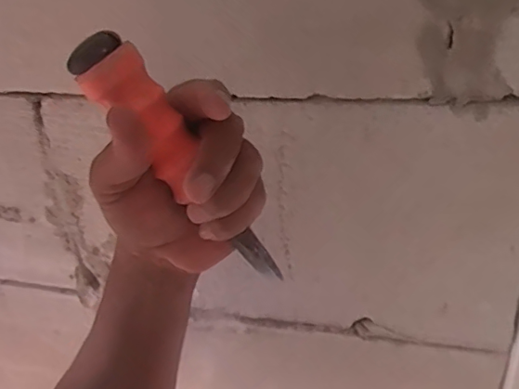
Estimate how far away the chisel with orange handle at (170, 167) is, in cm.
28.3
